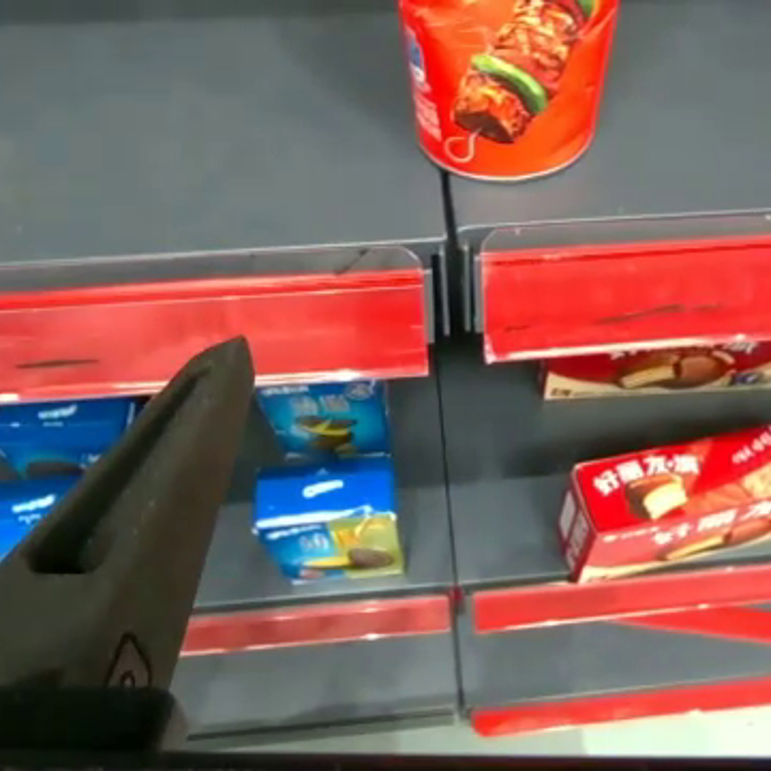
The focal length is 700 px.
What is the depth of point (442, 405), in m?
0.651
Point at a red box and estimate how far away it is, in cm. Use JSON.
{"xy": [673, 504], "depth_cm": 49.6}
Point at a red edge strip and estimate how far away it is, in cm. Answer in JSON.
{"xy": [315, 624], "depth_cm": 56.9}
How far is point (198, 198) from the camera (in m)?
0.238
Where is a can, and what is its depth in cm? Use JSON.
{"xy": [506, 54], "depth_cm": 20.5}
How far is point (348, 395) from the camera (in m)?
0.549
